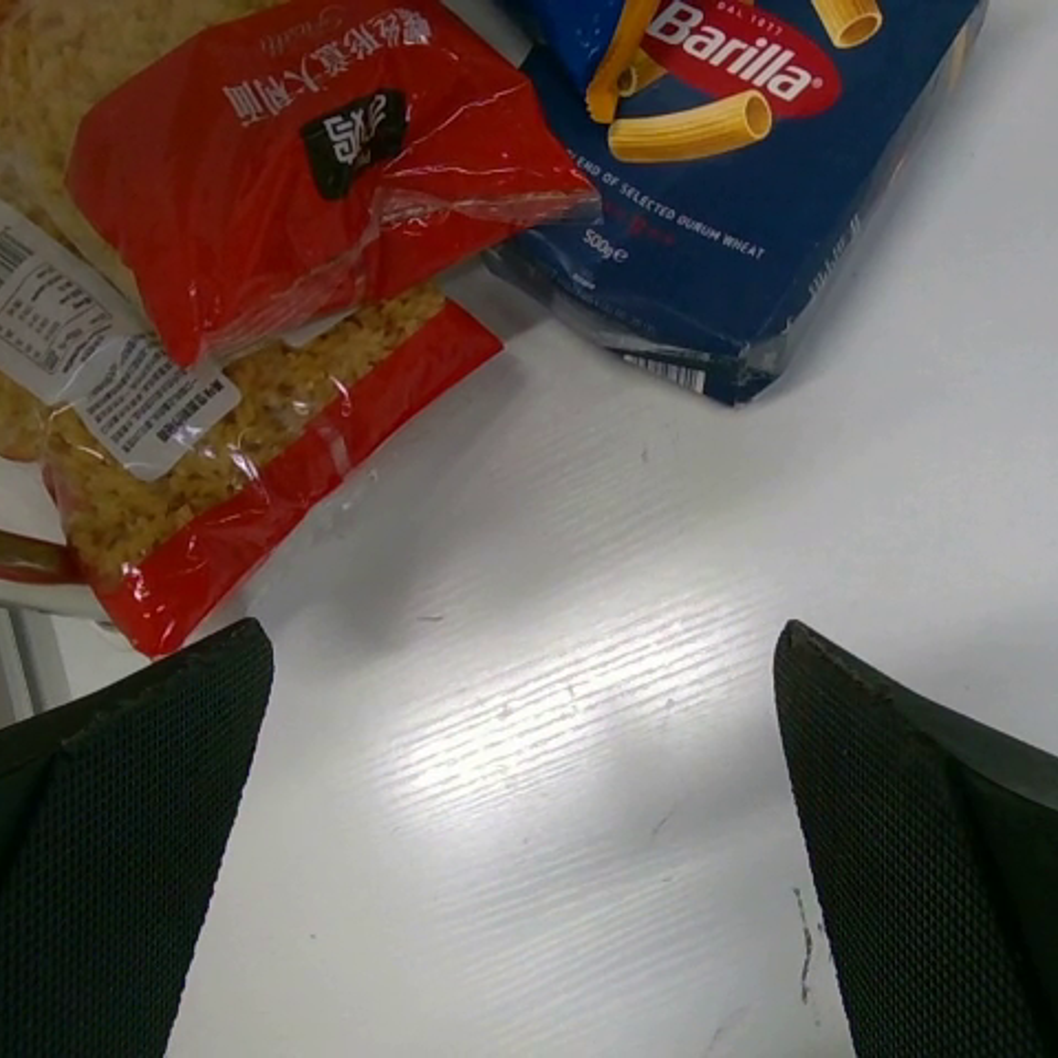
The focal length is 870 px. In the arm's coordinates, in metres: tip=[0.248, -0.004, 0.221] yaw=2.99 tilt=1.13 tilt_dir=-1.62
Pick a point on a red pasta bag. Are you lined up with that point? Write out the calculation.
Red pasta bag: pixel (265, 166)
Going straight down, the gripper lands at: (642, 697)
Gap right in the image ≈ -0.095 m
Gap up in the image ≈ 0.149 m
Image right, in the arm's axes = (cos(yaw), sin(yaw)) = (cos(2.99), sin(2.99)) = (-0.989, 0.151)
Image up, in the arm's axes = (-sin(yaw), cos(yaw)) = (-0.151, -0.989)
Move = gap right × image right + gap up × image up = -0.095 × (-0.989, 0.151) + 0.149 × (-0.151, -0.989) = (0.071, -0.162) m
Target = tip + move = (0.248, -0.004) + (0.071, -0.162) = (0.319, -0.166) m
Distance to move = √(0.071² + (-0.162)²) = 0.177 m
Lined up (within 0.02 m)? 0.177 ≥ 0.02, so no
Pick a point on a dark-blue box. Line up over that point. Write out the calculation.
Dark-blue box: pixel (768, 122)
Going straight down, the gripper lands at: (642, 697)
Gap right in the image ≈ 0.058 m
Gap up in the image ≈ 0.205 m
Image right, in the arm's axes = (cos(yaw), sin(yaw)) = (cos(2.99), sin(2.99)) = (-0.989, 0.151)
Image up, in the arm's axes = (-sin(yaw), cos(yaw)) = (-0.151, -0.989)
Move = gap right × image right + gap up × image up = 0.058 × (-0.989, 0.151) + 0.205 × (-0.151, -0.989) = (-0.088, -0.194) m
Target = tip + move = (0.248, -0.004) + (-0.088, -0.194) = (0.160, -0.198) m
Distance to move = √((-0.088)² + (-0.194)²) = 0.213 m
Already lined up (within 0.02 m)? 0.213 ≥ 0.02, so no
